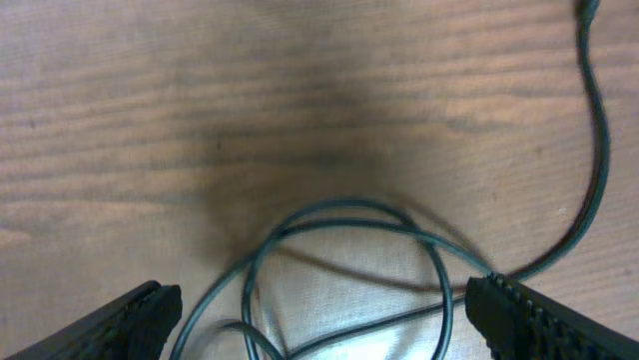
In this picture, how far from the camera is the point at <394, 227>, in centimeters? 17.7
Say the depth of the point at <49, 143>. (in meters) 0.185
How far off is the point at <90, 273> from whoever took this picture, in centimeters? 17.4
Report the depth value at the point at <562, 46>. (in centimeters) 19.5
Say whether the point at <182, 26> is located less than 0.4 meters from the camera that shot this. yes
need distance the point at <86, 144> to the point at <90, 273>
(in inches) 2.9
